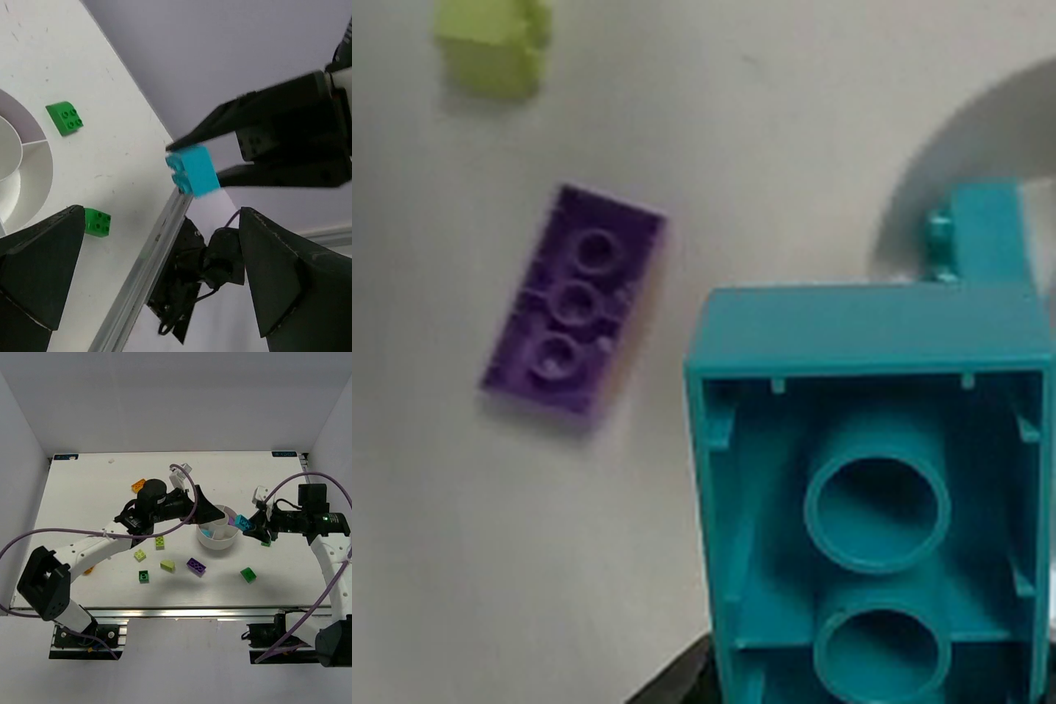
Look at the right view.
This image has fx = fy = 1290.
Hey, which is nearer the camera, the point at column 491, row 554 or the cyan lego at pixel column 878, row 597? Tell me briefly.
The cyan lego at pixel column 878, row 597 is nearer the lens.
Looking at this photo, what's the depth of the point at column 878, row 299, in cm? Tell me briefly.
It's roughly 12.2 centimetres from the lens.
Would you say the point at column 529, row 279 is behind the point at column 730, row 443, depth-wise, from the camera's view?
Yes.
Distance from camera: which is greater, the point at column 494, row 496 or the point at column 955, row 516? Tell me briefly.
I'd go with the point at column 494, row 496.
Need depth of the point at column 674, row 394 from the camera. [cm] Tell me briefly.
I'd estimate 38.3 centimetres.
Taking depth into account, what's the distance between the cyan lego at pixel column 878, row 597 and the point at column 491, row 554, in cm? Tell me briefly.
Around 26.8 centimetres.
